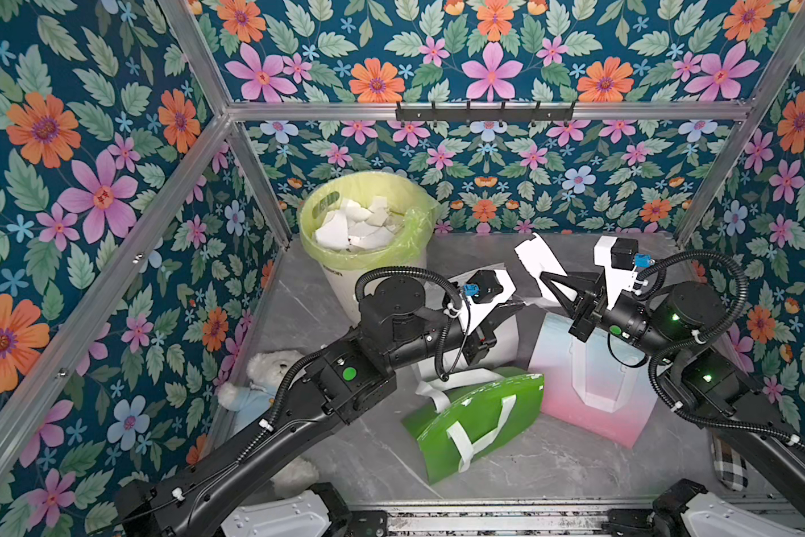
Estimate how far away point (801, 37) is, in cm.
82.2
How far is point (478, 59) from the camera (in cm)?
87.8
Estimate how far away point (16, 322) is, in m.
0.53
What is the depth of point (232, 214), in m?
1.03
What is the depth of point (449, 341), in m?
0.52
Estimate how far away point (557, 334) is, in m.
0.79
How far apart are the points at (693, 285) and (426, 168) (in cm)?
76.4
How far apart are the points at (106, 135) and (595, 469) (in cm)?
104.2
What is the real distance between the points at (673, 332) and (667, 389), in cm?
7.6
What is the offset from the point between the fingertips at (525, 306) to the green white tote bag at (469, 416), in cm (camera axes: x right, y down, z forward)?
-7.6, 18.9, 10.2
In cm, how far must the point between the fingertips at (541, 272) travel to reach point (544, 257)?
2.7
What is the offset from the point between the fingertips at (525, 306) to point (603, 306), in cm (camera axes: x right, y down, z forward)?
9.5, -0.4, -4.5
